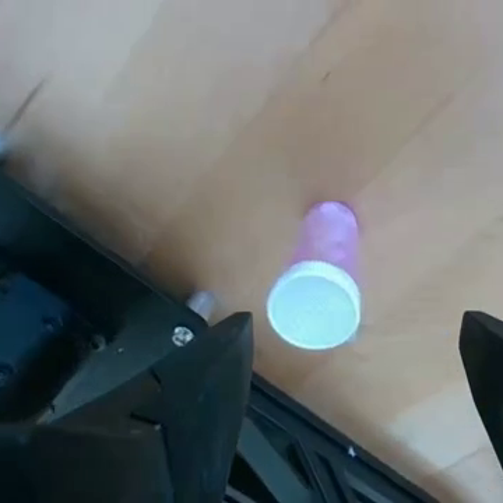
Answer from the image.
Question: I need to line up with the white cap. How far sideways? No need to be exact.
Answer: 1 centimetre left

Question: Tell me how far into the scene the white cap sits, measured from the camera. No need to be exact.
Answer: 13 centimetres

